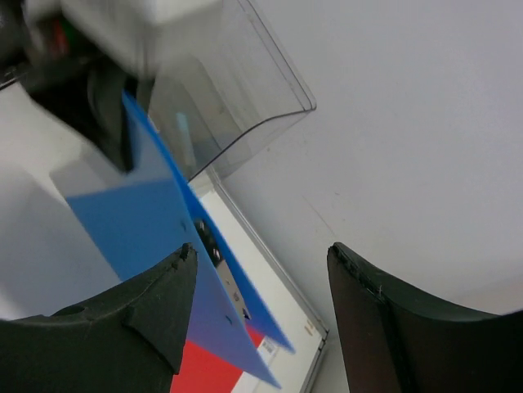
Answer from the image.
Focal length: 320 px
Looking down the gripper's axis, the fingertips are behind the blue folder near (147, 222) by 86 millimetres.
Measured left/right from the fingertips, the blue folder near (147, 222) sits 97 millimetres left.
